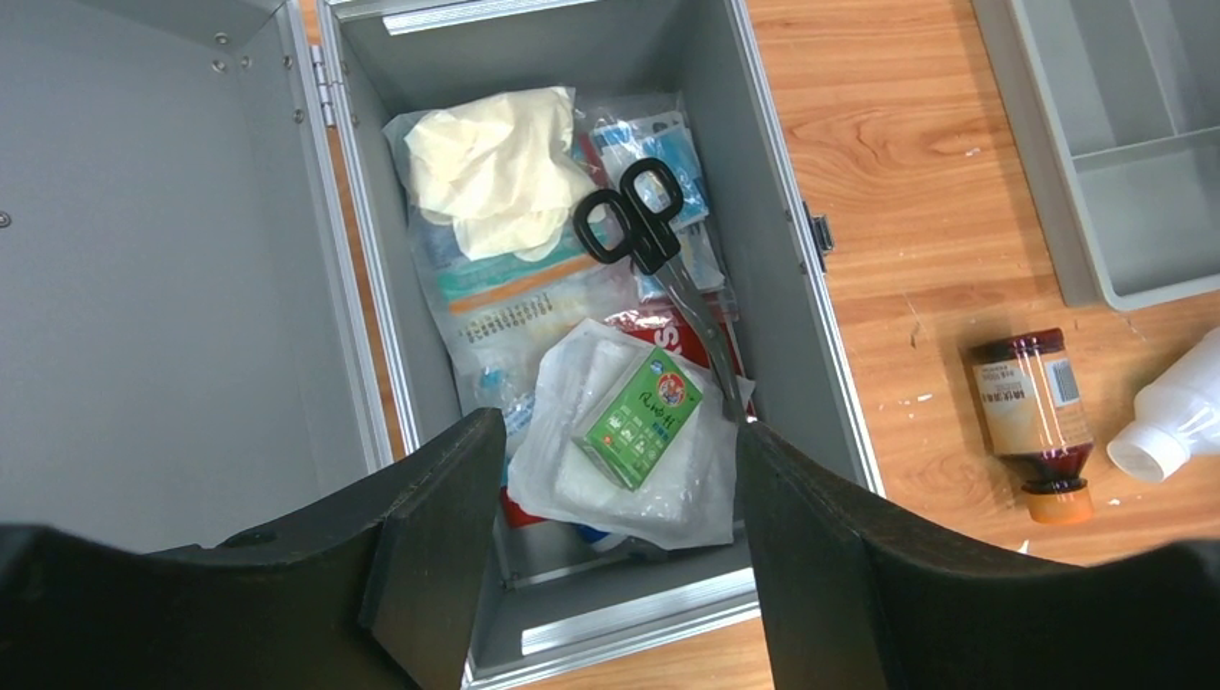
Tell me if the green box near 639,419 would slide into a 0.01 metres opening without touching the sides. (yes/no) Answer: no
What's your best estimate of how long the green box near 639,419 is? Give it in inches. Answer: around 2.3 inches
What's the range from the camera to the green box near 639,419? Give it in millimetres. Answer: around 268 millimetres
